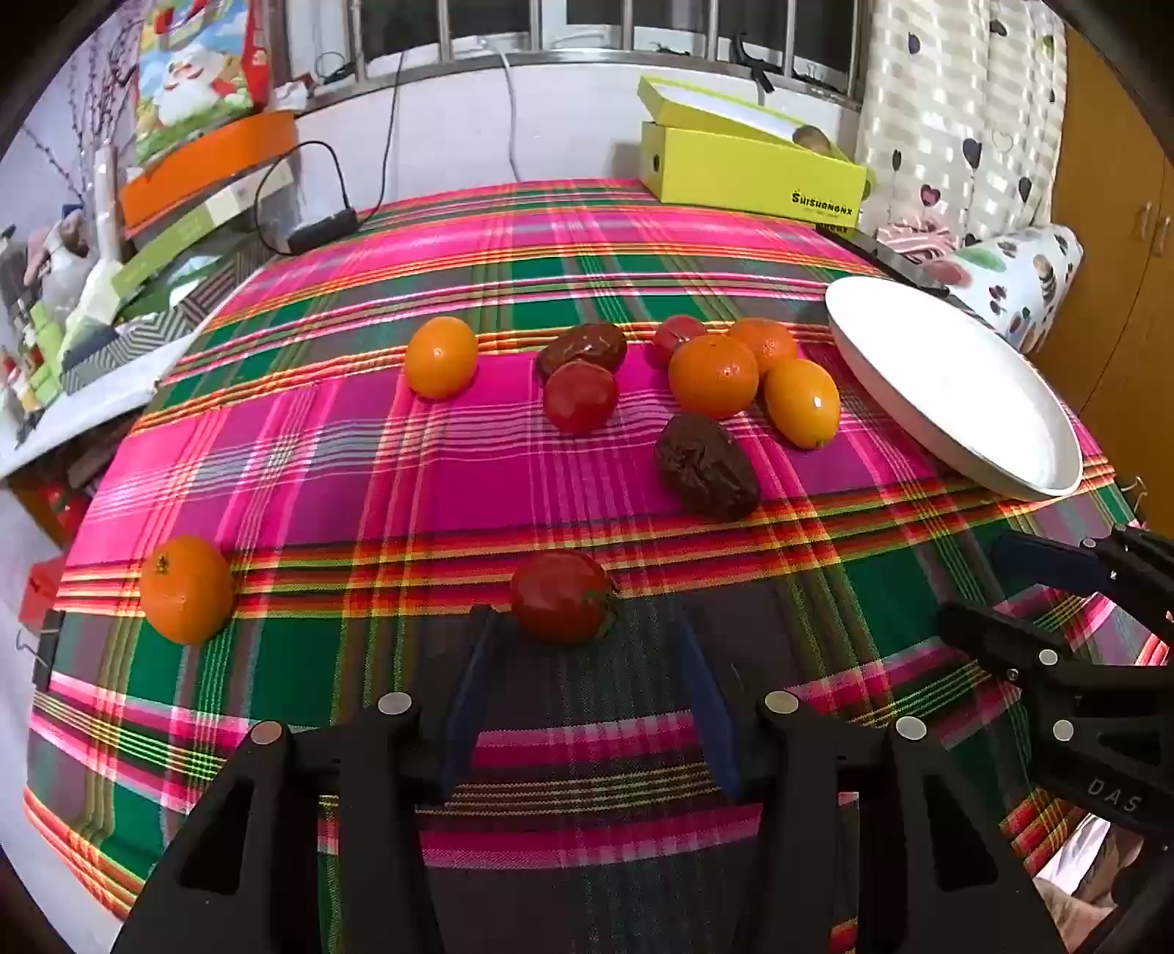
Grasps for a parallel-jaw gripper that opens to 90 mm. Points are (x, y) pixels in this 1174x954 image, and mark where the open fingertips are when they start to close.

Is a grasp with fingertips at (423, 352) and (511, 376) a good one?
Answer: Yes

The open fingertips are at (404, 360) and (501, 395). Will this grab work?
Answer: Yes

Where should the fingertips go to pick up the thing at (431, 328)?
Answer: [[431, 420], [482, 341]]

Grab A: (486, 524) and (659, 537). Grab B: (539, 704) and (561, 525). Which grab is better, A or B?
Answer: B

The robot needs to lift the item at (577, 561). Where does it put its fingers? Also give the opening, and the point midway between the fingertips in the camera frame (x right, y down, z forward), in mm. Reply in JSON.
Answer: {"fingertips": [[478, 615], [652, 598]], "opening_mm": 50, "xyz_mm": [-6, 31, 125]}

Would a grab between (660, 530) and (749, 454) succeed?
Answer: Yes

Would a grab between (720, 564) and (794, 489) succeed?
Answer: No

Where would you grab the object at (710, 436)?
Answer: [[585, 458], [816, 511]]

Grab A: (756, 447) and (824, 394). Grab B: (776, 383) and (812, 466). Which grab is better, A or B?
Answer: A

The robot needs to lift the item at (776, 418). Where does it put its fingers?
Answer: [[733, 425], [848, 415]]

